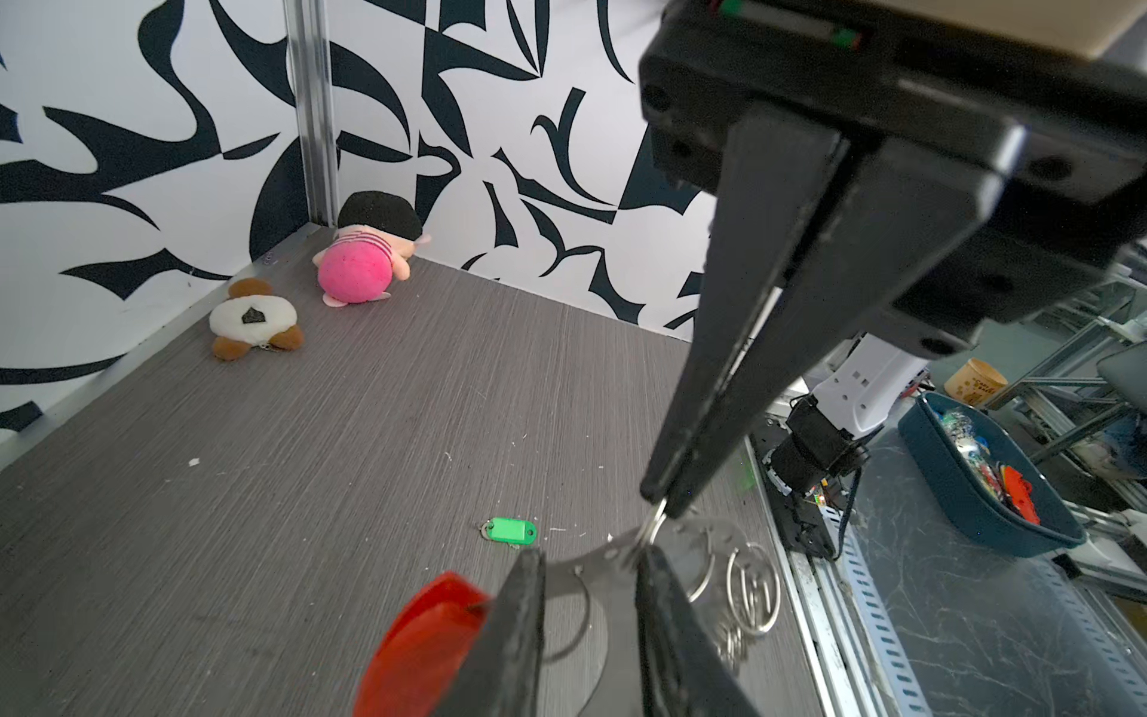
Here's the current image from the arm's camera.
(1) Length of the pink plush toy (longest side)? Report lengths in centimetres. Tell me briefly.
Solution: Somewhere around 17.5 cm.
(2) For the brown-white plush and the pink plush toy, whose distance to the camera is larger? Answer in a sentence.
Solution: My answer is the pink plush toy.
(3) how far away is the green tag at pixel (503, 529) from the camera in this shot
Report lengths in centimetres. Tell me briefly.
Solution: 39.4 cm.
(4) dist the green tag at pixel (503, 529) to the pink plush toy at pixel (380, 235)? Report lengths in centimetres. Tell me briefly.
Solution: 41.1 cm
